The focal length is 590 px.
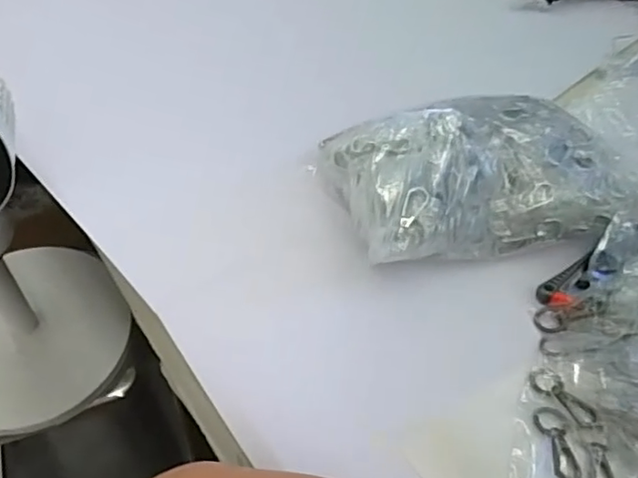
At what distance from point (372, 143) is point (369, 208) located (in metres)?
0.064

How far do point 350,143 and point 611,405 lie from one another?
0.277m

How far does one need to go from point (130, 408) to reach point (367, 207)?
47.1cm

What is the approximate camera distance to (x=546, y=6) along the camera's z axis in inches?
31.27

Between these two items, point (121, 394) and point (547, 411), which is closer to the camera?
point (547, 411)

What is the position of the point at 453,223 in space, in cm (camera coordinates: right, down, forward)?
(10.3, -1.2, 47.3)

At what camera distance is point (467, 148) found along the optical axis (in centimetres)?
48.7

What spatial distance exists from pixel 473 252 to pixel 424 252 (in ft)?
0.170

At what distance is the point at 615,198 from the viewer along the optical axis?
0.498 meters

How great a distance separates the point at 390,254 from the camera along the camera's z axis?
0.451m

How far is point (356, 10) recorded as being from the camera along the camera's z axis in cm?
91.6

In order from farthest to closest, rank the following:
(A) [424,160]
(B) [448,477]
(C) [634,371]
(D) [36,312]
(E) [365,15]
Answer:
(E) [365,15]
(D) [36,312]
(A) [424,160]
(C) [634,371]
(B) [448,477]

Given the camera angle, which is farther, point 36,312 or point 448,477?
point 36,312

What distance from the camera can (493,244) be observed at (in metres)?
0.499

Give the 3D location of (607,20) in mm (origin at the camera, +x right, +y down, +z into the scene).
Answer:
(355, -271, 779)

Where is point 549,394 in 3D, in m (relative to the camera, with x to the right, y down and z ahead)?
(0.157, 0.108, 0.424)

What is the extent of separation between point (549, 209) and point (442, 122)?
4.34 inches

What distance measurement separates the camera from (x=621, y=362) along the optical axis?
1.388 feet

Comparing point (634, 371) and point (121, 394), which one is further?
point (121, 394)

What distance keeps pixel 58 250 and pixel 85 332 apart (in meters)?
0.136

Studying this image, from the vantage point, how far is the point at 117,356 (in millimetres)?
748

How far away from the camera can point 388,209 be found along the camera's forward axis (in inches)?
17.96

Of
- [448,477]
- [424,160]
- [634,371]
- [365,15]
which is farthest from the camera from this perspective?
[365,15]
